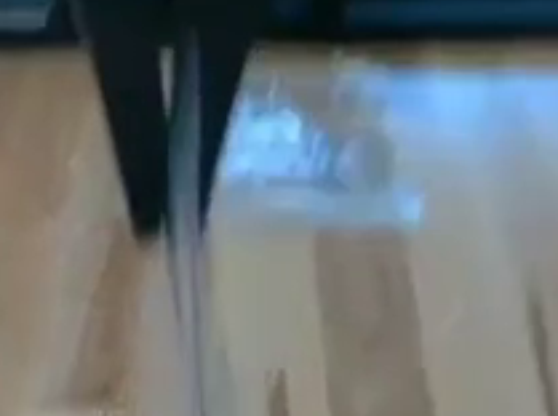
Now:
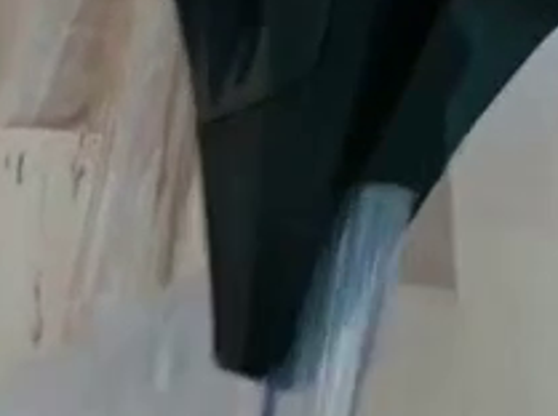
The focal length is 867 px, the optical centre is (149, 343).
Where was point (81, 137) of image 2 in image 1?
[104, 414]
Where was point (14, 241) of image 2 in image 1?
out of view
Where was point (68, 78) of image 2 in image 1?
[89, 360]
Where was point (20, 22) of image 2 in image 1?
[43, 310]
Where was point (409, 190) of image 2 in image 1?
moved
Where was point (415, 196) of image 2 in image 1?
moved
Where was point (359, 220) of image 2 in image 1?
moved
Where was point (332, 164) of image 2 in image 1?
moved
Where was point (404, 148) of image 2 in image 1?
moved
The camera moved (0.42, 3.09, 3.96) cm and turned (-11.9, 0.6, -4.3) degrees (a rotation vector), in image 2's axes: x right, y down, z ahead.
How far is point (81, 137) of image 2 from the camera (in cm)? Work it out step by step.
Match in image 1: (104, 414)
Lens distortion: small
With the camera's turn undone = (104, 414) rotated by (11.9, -0.6, 4.3) degrees = (96, 229)
Disparity in y = 229 - 137 = 92 px
Pixels from centre = 229 - 343 = -114 px
Depth = (focal length * move down - pixels from centre * move ahead) / disparity = (867 * 3.09 - (-114) * 3.96) / 92 = (2679.03 - (-451.44)) / 92 = 3130.47 / 92 = 34.0 cm
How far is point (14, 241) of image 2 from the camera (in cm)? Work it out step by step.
Match in image 1: out of view, so can't triangulate
Depth ≈ 30.9 cm
